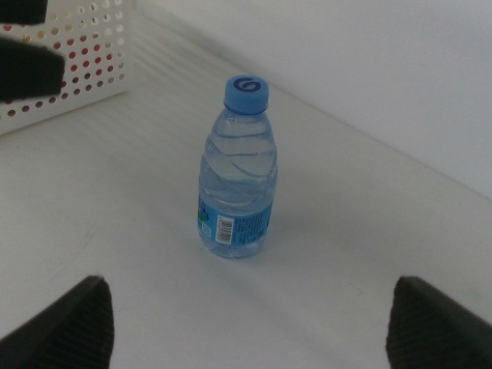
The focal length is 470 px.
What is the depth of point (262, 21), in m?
0.630
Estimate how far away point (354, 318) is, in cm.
38.5
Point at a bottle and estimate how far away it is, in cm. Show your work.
Position in the image: (237, 173)
Opposite edges: (200, 164), (276, 170)
Size in the image = √((276 − 200)² + (170 − 164)²) = 76 px
Physical size ≈ 6.1 cm
Depth = focal length × physical size ÷ size in the image = 470 × 6.1 ÷ 76 = 37.7 cm
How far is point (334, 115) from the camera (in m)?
0.611
